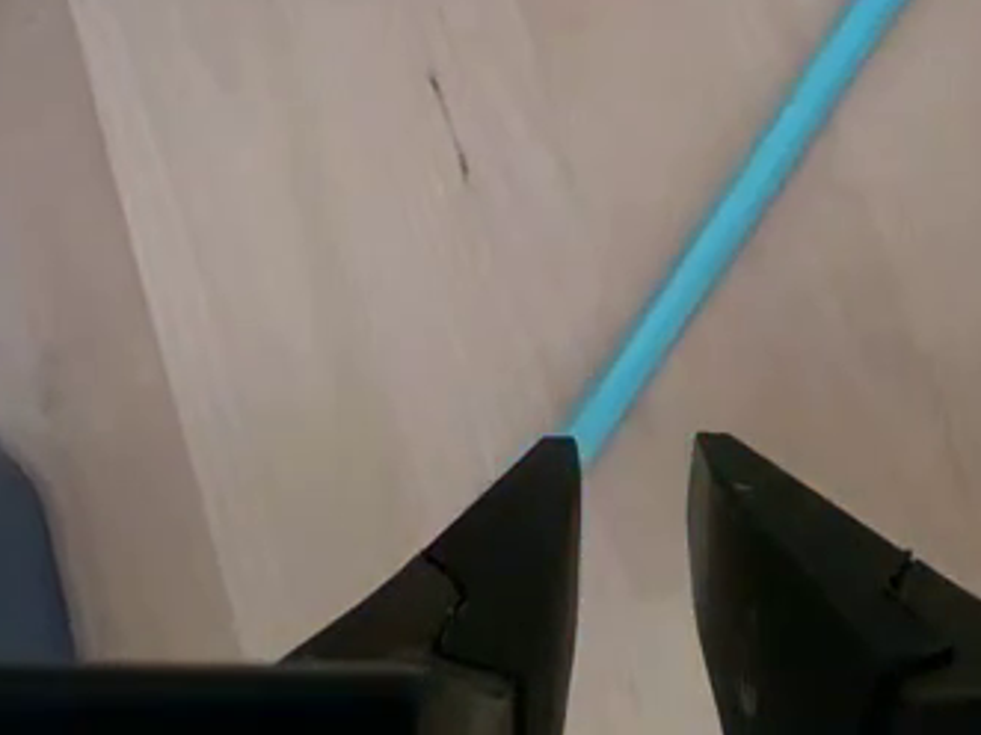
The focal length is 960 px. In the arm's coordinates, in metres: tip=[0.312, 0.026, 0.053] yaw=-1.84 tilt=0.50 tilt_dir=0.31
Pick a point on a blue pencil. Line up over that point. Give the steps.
Blue pencil: at (650, 342)
Where the gripper would land: (711, 442)
Gap right in the picture ≈ -0.010 m
Gap up in the picture ≈ 0.017 m
Picture right, in the arm's axes = (cos(yaw), sin(yaw)) = (cos(-1.84), sin(-1.84)) = (-0.266, -0.964)
Picture up, in the arm's axes = (-sin(yaw), cos(yaw)) = (0.964, -0.266)
Move = gap right * picture right + gap up * picture up = -0.010 * (-0.266, -0.964) + 0.017 * (0.964, -0.266) = (0.019, 0.005) m
New position = tip + move = (0.312, 0.026) + (0.019, 0.005) = (0.331, 0.031) m
Distance to move = sqrt(0.019^2 + 0.005^2) = 0.01965 m
Lined up before the move (within 0.02 m)? 0.01965 < 0.02, so yes
